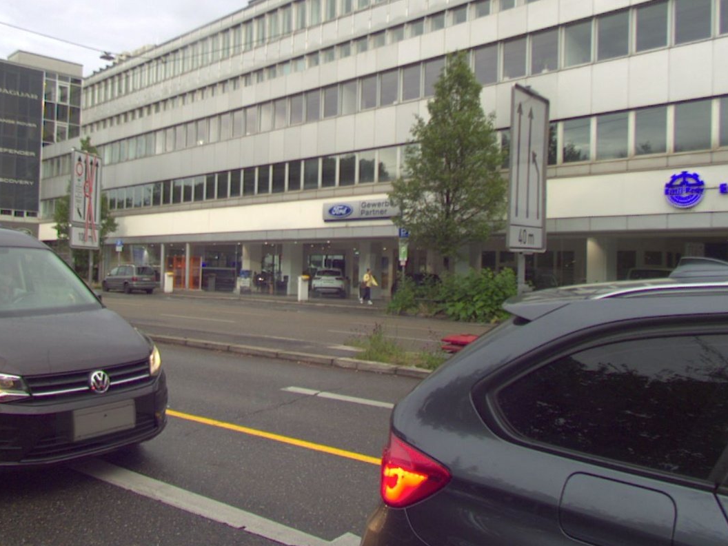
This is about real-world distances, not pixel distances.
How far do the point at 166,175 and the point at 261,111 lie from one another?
9.36m

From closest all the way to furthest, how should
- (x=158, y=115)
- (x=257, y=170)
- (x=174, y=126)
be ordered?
(x=257, y=170), (x=174, y=126), (x=158, y=115)

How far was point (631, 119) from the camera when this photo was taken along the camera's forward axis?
93.8 ft

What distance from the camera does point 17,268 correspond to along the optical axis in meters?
5.96

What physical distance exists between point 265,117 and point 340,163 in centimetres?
609

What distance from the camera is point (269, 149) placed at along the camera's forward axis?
3738 centimetres

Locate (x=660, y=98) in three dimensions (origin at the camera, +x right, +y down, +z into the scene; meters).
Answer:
(9.66, -5.65, 24.48)

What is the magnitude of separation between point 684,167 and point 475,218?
7.59 meters

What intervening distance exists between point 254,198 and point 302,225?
4.48 m

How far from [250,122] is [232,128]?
2366mm

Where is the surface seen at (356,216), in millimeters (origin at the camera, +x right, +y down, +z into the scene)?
(-434, -2604, 32824)

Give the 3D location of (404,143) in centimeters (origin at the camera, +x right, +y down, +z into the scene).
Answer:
(171, -567, 3137)

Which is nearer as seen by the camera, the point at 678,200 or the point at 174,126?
the point at 678,200

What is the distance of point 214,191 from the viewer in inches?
1949

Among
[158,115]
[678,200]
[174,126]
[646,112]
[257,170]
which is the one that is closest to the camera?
[678,200]

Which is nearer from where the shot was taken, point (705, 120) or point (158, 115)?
point (705, 120)

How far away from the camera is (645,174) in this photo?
975 inches

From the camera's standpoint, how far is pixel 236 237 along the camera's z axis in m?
39.0

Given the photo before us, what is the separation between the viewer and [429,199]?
99.7 ft

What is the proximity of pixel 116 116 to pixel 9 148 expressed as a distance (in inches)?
393

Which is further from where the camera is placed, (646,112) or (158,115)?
(158,115)

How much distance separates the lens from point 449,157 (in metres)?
25.2

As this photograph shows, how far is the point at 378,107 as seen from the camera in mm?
32705
